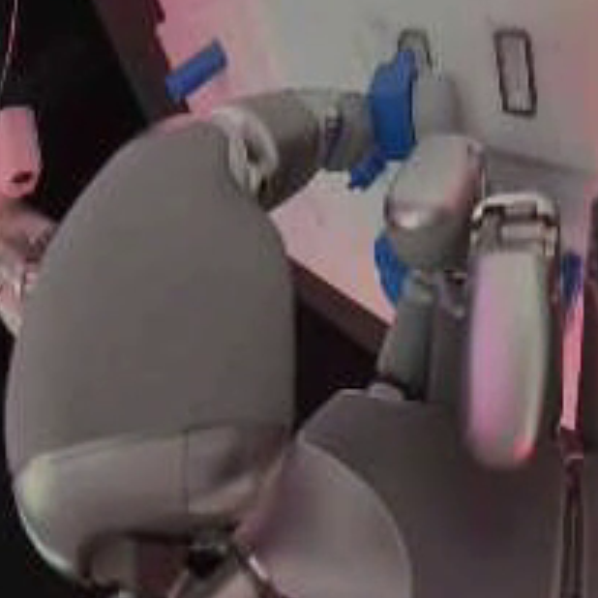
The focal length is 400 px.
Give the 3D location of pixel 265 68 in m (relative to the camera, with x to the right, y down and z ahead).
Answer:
(-0.022, -0.107, 0.213)

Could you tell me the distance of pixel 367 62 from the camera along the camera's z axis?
142mm

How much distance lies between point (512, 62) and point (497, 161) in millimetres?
33

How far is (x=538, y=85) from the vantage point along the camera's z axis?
0.09 m

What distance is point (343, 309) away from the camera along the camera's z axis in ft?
1.31

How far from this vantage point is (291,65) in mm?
192

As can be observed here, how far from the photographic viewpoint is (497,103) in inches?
4.17

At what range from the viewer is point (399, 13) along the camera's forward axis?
0.12m

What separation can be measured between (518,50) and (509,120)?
0.068ft

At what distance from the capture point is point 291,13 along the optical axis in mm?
166

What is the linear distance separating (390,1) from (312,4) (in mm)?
50

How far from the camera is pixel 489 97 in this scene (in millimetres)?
107

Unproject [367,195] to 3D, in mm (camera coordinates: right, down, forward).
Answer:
(40, -48, 224)

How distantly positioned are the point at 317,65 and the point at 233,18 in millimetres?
76

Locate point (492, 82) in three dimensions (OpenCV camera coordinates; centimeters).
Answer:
(5.9, -5.1, 10.3)

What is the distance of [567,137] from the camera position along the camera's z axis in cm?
9.4

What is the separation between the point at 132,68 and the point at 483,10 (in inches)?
23.77
